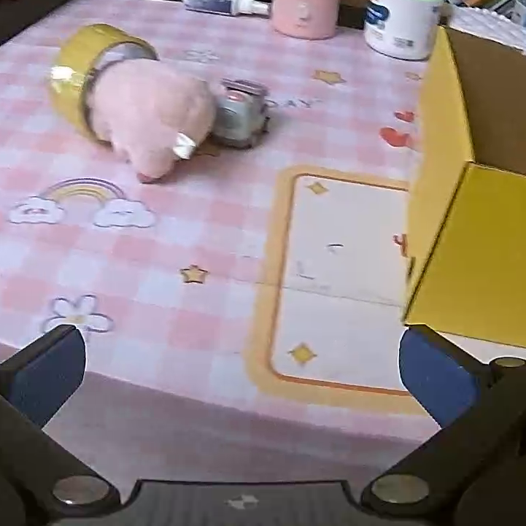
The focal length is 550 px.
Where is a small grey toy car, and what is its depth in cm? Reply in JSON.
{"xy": [241, 111], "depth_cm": 44.4}
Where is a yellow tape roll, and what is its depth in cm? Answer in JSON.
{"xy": [84, 68], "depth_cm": 40.1}
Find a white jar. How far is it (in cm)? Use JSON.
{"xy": [405, 13], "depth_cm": 62.5}
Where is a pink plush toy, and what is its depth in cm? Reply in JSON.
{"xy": [154, 115], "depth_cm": 38.2}
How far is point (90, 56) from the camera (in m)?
0.401
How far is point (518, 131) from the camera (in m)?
0.445
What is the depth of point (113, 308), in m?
0.316
